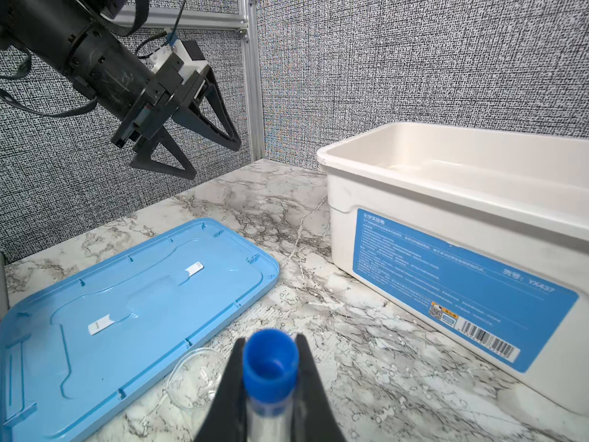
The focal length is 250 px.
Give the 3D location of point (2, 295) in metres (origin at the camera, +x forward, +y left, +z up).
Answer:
(0.338, 0.462, -0.112)

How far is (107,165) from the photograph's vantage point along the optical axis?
0.54 metres

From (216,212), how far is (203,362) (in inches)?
13.35

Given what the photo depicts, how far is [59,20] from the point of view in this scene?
171mm

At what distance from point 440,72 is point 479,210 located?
452 mm

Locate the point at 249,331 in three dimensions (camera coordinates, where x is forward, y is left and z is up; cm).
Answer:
(30.7, 5.8, -12.9)

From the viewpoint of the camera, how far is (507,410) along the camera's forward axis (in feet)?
0.83

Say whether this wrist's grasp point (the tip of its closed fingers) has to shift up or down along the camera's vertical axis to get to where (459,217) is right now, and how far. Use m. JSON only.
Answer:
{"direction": "up", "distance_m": 0.051}

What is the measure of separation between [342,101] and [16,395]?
30.85 inches

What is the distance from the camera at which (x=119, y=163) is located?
56.3 cm

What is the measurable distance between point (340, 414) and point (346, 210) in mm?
204

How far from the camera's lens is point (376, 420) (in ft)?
0.79

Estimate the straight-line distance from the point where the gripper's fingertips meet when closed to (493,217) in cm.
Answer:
21.8

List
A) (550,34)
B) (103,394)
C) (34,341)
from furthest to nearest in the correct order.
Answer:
(550,34), (34,341), (103,394)

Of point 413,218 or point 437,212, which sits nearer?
point 437,212

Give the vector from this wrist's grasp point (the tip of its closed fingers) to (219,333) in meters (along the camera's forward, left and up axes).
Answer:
(0.208, 0.081, -0.083)

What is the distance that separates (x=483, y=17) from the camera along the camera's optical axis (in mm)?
479

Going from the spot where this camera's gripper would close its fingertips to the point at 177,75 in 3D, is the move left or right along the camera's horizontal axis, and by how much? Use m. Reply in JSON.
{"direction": "left", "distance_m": 0.098}

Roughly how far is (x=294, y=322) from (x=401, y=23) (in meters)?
0.61

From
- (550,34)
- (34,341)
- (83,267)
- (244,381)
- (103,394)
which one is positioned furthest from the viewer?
(550,34)

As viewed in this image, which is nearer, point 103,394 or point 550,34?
point 103,394

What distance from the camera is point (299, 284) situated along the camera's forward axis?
1.221 feet

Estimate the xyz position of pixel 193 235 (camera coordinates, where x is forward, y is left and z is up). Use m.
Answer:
(0.466, 0.201, -0.026)

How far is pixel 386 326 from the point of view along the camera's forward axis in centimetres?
32.0

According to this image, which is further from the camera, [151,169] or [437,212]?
[151,169]

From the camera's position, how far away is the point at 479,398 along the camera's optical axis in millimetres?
260

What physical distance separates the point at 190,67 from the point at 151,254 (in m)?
0.31
